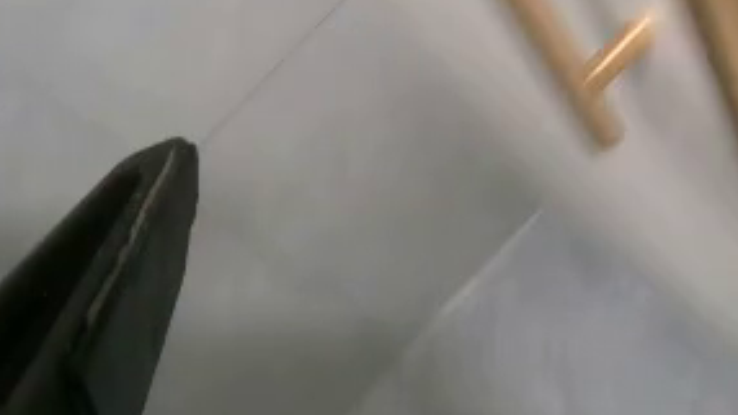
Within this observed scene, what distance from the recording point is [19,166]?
2.175 feet

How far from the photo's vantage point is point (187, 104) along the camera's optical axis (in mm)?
693

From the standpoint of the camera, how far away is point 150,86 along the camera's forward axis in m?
0.672

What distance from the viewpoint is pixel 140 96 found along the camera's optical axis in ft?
2.212

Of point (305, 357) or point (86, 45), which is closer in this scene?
point (86, 45)

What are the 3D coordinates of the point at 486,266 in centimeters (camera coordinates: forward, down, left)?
(97.1, 6.9, -13.7)

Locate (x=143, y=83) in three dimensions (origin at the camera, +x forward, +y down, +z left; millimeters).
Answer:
(667, -96, 172)

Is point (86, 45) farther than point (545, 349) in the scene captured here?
No

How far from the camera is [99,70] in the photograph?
25.52 inches

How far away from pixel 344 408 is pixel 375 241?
0.813 feet

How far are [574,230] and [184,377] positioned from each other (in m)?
0.436

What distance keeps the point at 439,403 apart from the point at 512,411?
9.7 centimetres

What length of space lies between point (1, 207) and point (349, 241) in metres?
0.320

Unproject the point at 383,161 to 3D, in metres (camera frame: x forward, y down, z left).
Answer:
(0.816, -0.045, -0.015)

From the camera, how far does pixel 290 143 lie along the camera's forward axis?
2.486 feet

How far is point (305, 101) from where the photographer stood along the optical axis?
741mm

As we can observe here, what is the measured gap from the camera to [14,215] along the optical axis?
0.685 meters

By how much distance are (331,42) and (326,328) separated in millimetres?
336

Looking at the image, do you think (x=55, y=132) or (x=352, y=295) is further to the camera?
(x=352, y=295)

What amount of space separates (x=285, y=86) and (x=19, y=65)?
203mm

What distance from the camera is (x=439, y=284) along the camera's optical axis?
3.143 ft
